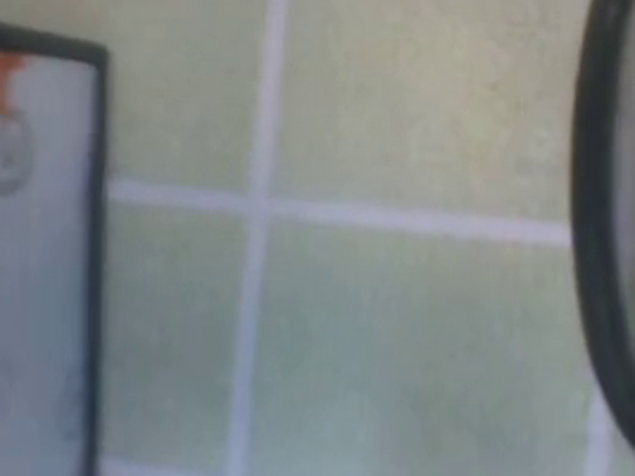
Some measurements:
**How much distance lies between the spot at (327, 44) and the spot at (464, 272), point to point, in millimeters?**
39 millimeters or so.

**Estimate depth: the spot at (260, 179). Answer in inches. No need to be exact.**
Its depth is about 8 inches.

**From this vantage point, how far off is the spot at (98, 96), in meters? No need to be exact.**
It's roughly 0.22 meters from the lens.

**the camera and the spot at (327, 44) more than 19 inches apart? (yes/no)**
no

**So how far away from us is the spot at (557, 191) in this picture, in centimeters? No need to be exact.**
I'd say 20 centimeters.

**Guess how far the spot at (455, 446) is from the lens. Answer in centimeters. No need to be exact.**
20 centimeters, roughly.

